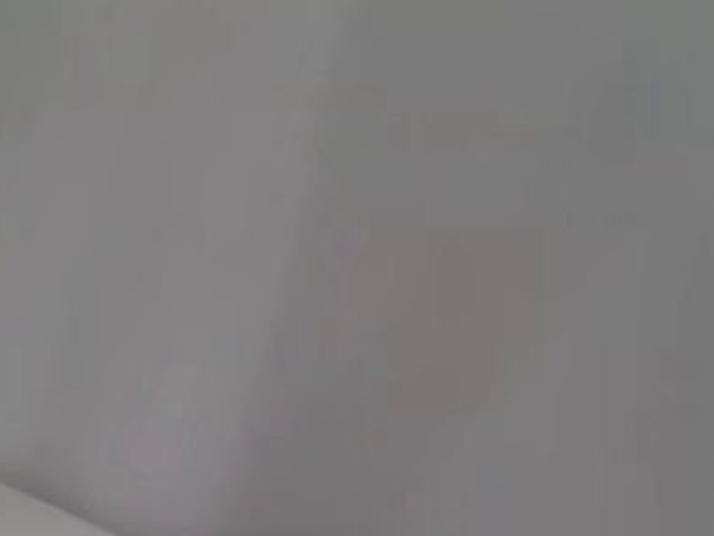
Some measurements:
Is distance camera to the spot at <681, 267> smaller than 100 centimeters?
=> yes
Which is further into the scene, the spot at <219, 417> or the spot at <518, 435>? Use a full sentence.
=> Seen from the camera, of the spot at <219, 417> and the spot at <518, 435> the further one is the spot at <219, 417>.
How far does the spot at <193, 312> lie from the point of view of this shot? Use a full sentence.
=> The spot at <193, 312> lies at roughly 67.2 centimeters from the camera.
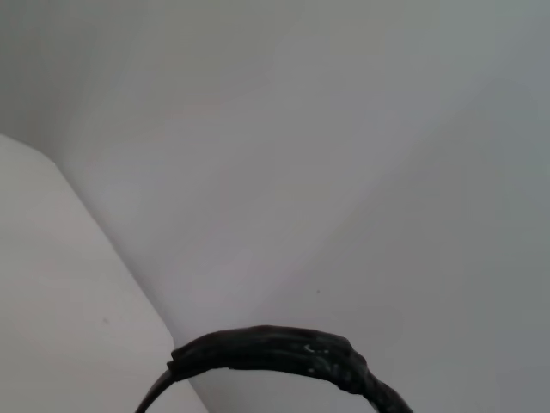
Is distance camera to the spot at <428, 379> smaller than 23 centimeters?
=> no
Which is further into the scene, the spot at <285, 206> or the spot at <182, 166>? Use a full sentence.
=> Seen from the camera, of the spot at <285, 206> and the spot at <182, 166> the further one is the spot at <182, 166>.
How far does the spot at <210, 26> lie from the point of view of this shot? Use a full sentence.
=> The spot at <210, 26> lies at roughly 72.8 centimeters from the camera.
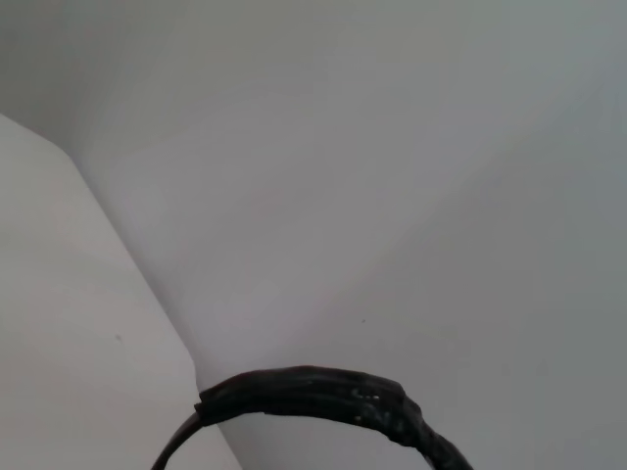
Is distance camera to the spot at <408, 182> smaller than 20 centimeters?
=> no
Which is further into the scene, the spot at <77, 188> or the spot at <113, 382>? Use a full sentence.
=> Seen from the camera, of the spot at <77, 188> and the spot at <113, 382> the further one is the spot at <77, 188>.
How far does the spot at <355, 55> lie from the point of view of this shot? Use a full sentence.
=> The spot at <355, 55> lies at roughly 63.1 centimeters from the camera.
